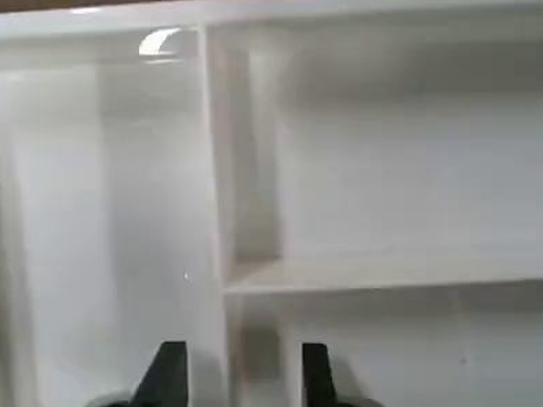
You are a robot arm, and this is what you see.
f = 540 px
less depth (the spot at pixel (529,44) vs the spot at pixel (393,11))	the spot at pixel (393,11)
the spot at pixel (95,262) z-depth	168 mm
line length the spot at pixel (95,262) to the spot at pixel (19,193)	32 mm
